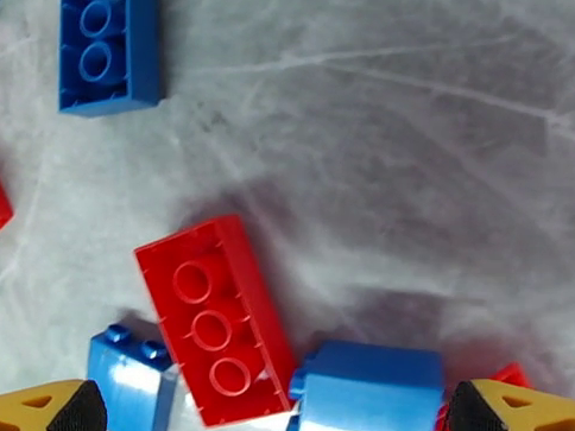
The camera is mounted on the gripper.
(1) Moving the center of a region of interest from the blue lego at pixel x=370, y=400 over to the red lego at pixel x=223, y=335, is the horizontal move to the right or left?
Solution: left
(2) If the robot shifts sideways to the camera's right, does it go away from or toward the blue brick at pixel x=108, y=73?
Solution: away from
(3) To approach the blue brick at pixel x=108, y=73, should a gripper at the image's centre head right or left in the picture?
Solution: left
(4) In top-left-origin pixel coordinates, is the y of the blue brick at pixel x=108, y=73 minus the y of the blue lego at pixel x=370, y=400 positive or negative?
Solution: negative
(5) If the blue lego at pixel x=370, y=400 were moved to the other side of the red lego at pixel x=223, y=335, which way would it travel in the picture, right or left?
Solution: left
